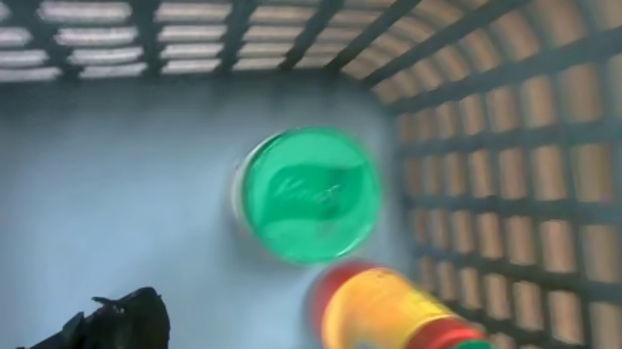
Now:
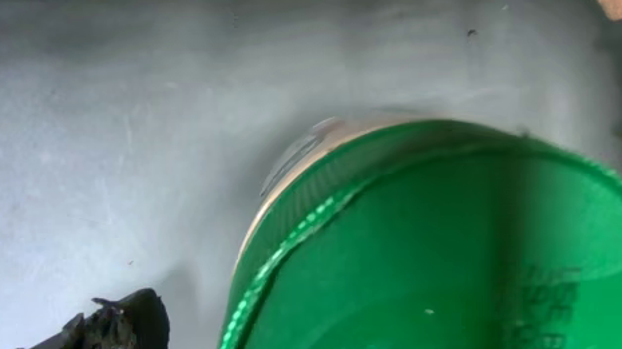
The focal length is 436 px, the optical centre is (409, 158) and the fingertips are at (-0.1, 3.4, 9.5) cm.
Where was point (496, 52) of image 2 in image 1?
[341, 117]
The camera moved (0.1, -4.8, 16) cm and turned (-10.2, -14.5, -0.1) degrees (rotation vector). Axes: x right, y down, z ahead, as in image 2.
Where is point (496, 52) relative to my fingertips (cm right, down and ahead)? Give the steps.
In image 1: (341, 117)
Lens distortion: small
Corrected for the turn = (341, 117) rotated by (10.2, 14.5, 0.1) degrees = (452, 37)
Parallax in x = 452 - 496 = -44 px
Pixels from centre = 452 - 409 = 43 px
Depth = (focal length * move right - pixels from centre * move ahead) / parallax = (436 * 0.1 - 43 * 16) / (-44) = (43.6 - 688) / (-44) = -644.4 / (-44) = 14.6 cm
Right of the camera = (x - centre x) * depth / focal length = (496 - 409) * 14.6 / 436 = 2.9 cm
Down from the camera = (y - centre y) * depth / focal length = (52 - 158) * 14.6 / 436 = -3.5 cm
Offset = (right, down, depth) - fingertips = (2.9, -3.5, 14.6) - (-0.1, 3.4, 9.5) = (3.0, -6.9, 5.1) cm
Is that point where the fingertips would close? no
